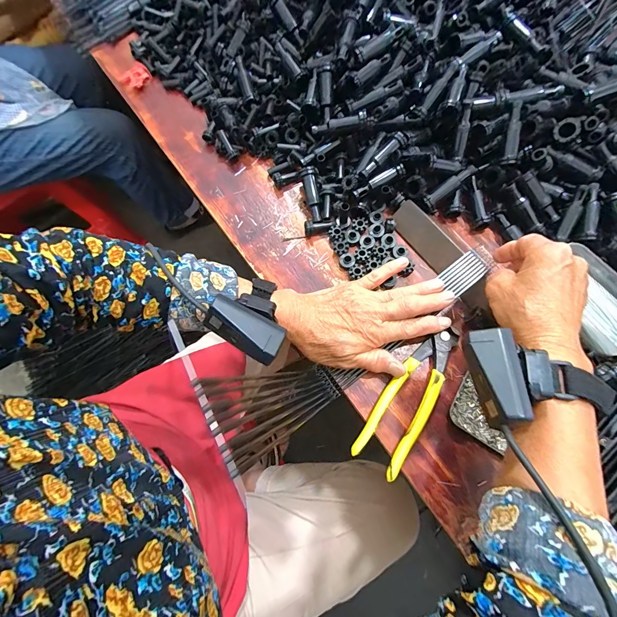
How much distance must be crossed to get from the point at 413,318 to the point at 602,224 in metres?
0.249

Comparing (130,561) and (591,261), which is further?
(591,261)

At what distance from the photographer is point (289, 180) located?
1.353 feet

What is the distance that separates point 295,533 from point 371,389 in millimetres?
262

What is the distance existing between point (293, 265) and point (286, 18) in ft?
1.143

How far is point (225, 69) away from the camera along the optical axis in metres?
0.449

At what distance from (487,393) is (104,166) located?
1.029 m

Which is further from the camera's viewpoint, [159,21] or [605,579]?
[159,21]

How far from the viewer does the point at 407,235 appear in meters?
0.382

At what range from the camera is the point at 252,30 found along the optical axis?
1.465ft

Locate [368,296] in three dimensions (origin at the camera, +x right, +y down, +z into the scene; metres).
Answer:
(0.064, -0.013, 0.332)

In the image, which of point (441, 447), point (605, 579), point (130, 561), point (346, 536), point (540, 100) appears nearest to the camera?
point (605, 579)

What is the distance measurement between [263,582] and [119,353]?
0.795 m

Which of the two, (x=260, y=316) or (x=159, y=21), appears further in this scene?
(x=159, y=21)

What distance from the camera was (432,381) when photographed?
1.058 ft

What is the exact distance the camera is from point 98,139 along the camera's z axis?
777 millimetres

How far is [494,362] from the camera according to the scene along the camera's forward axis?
225 millimetres

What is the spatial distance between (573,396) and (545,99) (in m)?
0.346

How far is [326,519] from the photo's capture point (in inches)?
17.37

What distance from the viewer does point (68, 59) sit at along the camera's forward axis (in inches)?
31.82

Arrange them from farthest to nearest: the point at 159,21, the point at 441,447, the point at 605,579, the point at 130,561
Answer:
the point at 159,21, the point at 441,447, the point at 130,561, the point at 605,579

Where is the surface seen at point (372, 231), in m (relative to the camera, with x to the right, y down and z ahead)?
(0.079, -0.094, 0.381)

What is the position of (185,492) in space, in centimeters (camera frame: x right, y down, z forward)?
(-14.1, 21.1, 35.6)
